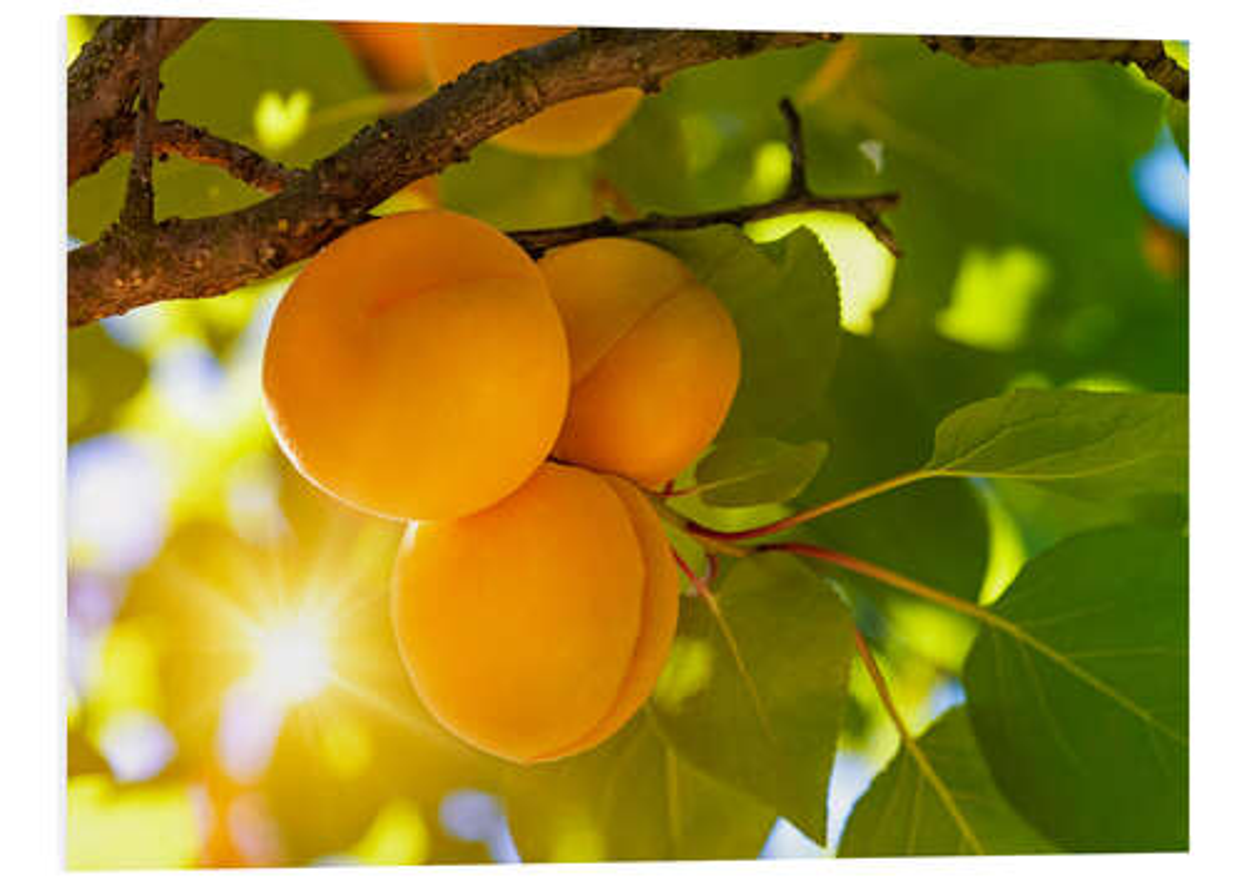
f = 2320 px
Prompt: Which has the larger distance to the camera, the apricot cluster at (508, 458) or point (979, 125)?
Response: point (979, 125)

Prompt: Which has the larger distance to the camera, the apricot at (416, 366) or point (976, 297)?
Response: point (976, 297)

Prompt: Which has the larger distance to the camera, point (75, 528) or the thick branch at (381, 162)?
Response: point (75, 528)

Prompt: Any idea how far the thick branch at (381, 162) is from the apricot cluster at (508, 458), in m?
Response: 0.054

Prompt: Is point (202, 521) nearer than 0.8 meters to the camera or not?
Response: Yes.

